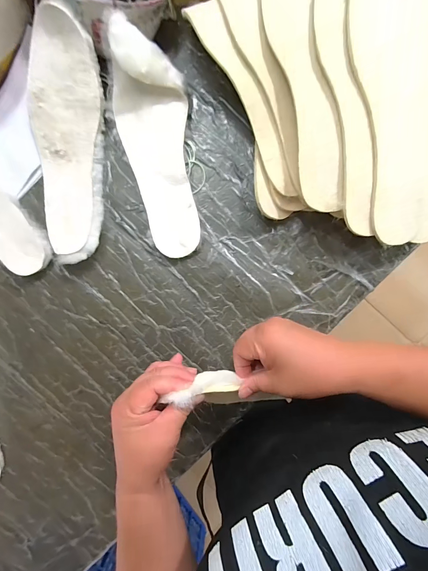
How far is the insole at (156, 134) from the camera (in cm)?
36.9
